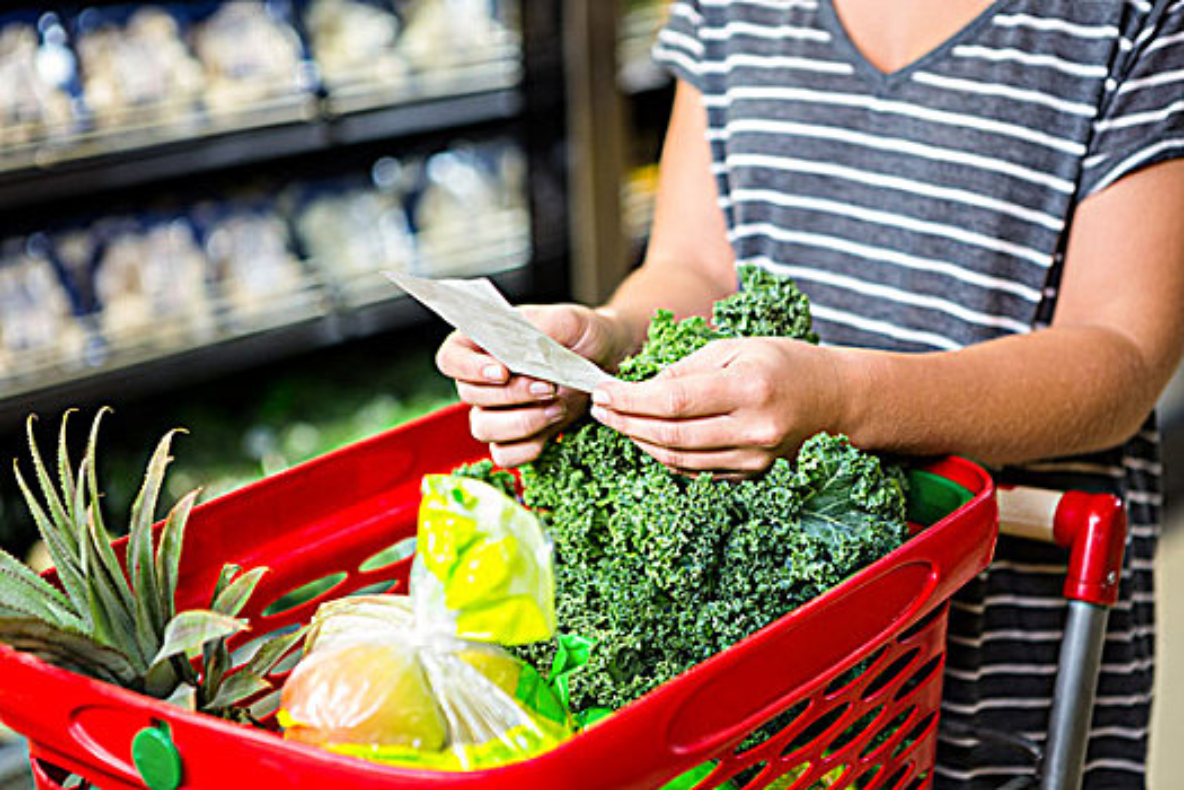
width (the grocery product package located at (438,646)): 0.2 m.
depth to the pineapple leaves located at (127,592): 1.3 m.
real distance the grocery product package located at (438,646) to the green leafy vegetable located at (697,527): 0.2 m.
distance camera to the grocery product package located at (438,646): 1.2 m.
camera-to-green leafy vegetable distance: 1.3 m.
